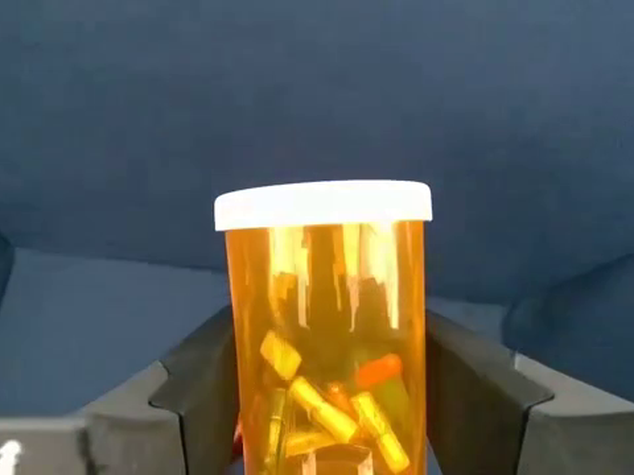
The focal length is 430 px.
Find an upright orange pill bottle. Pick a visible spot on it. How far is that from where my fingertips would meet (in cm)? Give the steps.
Where the fingertips would meet: pixel (317, 316), depth ≈ 11.0 cm
Upright orange pill bottle: pixel (324, 323), depth ≈ 7.7 cm
Ahead = object depth − fingertip depth = 7.7 − 11.0 = -3.3 cm
Right of the fingertips ≈ -0.2 cm
Down from the fingertips ≈ -0.4 cm
Straight-line distance = √(ahead² + right² + down²) = √((-3.3)² + (-0.2)² + (-0.4)²) = 3.3 cm
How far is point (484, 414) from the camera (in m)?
0.07
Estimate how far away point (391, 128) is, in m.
0.14
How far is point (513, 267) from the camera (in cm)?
22.5
